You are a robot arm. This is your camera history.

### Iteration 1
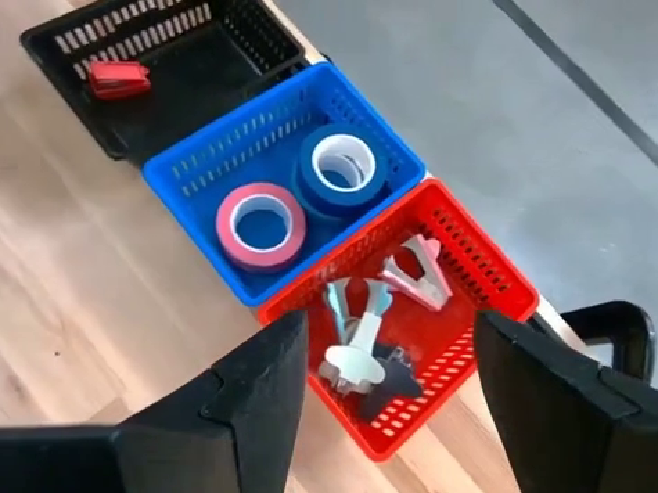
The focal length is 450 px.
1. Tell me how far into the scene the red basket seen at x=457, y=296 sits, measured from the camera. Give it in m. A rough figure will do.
Around 0.34 meters.

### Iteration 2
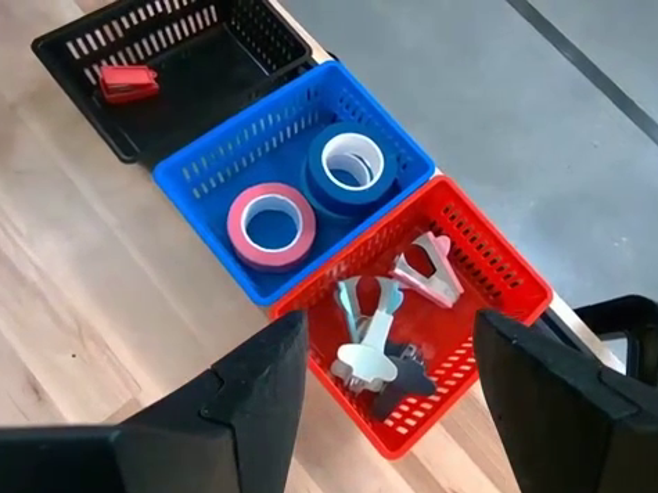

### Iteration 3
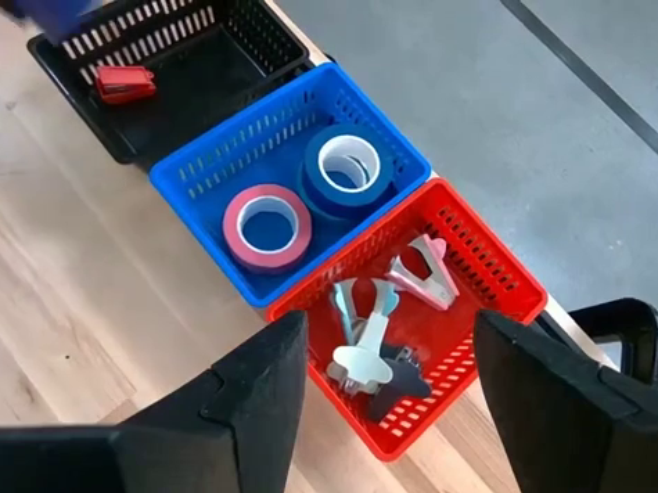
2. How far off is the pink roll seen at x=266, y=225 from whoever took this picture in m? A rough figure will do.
Around 0.33 meters.
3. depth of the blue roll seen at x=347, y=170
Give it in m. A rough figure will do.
Around 0.34 meters.
